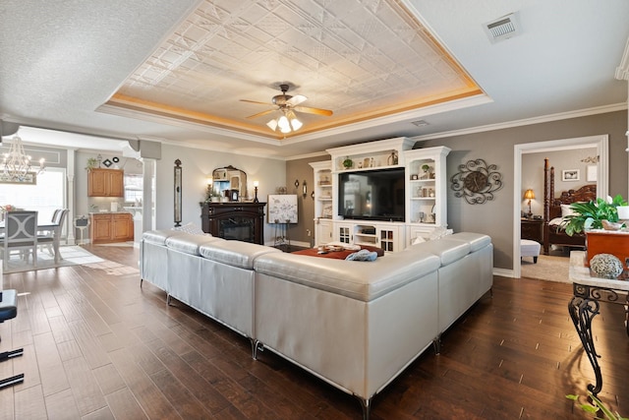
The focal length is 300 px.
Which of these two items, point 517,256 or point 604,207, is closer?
point 604,207

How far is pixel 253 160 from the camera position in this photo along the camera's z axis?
7.86 meters

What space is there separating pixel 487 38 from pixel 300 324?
2630 mm

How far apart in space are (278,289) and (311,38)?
226 cm

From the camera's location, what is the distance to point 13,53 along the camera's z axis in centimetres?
260

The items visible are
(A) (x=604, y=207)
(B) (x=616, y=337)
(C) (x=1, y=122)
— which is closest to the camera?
(A) (x=604, y=207)

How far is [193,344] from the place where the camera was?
2.57 metres

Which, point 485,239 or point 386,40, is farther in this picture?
point 485,239

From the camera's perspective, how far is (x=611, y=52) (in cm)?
267

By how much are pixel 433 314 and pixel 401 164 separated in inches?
151

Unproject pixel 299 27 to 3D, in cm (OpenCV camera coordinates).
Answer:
(-13, -158, 261)

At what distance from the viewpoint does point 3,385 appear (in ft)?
6.52

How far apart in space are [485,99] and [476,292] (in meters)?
2.45

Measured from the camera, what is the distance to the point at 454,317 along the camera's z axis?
2748 millimetres

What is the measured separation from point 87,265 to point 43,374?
4.29 m

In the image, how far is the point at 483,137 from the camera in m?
5.21

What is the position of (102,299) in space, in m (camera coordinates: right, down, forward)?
(-2.62, 1.11, 3.73)

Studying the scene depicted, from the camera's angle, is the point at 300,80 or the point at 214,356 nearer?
the point at 214,356

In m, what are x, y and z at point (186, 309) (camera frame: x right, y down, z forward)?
(-1.45, 1.13, 3.42)

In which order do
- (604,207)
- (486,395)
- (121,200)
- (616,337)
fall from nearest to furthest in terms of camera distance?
(486,395) → (604,207) → (616,337) → (121,200)

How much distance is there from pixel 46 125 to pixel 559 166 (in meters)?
10.9

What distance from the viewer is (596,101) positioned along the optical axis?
3.94m

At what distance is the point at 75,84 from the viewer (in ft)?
10.7
